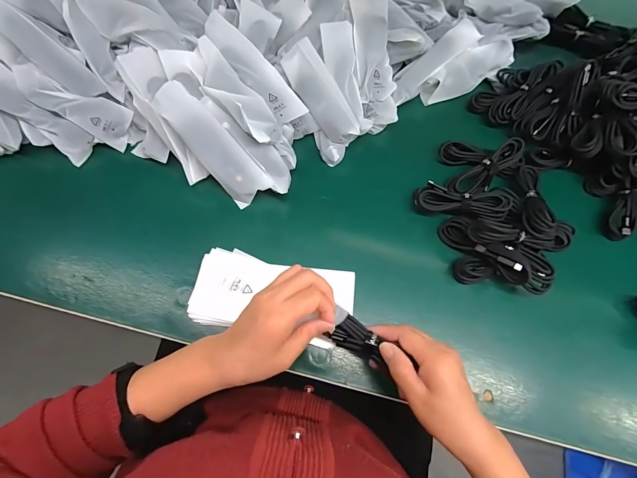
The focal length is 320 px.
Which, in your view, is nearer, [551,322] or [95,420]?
[95,420]

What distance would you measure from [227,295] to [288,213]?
0.133 meters

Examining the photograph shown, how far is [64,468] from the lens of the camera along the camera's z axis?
243 millimetres

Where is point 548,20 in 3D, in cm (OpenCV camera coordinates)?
(37.1, -35.2, 51.0)

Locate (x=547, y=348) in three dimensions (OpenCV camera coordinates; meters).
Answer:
(0.277, 0.132, 0.381)

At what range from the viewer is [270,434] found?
233 millimetres

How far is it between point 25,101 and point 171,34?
19.5 cm

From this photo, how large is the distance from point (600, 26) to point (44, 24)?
798 millimetres

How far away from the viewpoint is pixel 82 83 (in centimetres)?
39.5

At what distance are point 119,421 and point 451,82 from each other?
56.8cm

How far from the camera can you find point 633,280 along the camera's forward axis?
1.365 feet

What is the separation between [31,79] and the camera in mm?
383

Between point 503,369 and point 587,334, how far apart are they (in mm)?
127

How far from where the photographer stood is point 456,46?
0.443 m

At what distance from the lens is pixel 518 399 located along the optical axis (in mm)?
355

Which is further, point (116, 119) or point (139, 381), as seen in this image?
point (116, 119)

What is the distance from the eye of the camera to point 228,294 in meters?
0.365

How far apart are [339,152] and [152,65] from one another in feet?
0.795

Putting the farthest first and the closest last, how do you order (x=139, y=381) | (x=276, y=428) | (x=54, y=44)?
(x=54, y=44), (x=139, y=381), (x=276, y=428)

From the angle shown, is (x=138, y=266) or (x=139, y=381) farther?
(x=138, y=266)

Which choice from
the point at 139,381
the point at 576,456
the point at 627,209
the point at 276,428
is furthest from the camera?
the point at 576,456

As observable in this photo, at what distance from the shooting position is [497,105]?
1.474 feet

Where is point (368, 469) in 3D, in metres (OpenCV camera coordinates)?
(0.035, 0.160, 0.220)
